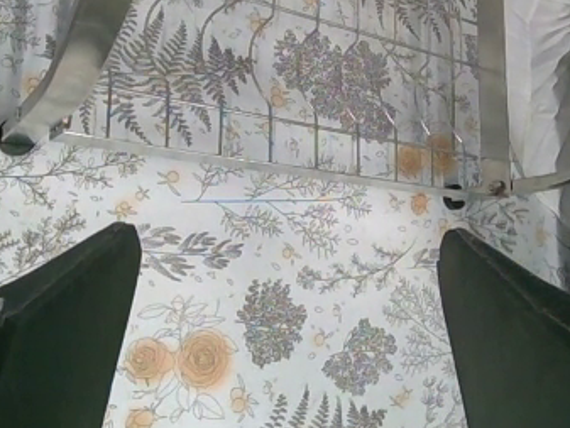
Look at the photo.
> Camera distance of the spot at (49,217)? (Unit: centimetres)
41.4 centimetres
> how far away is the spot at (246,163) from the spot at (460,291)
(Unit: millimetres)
368 millimetres
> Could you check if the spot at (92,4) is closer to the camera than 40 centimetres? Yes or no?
yes
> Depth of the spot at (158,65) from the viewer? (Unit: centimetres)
46.0 centimetres
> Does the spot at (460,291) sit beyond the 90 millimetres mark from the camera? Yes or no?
yes
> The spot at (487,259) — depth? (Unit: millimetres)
118 millimetres
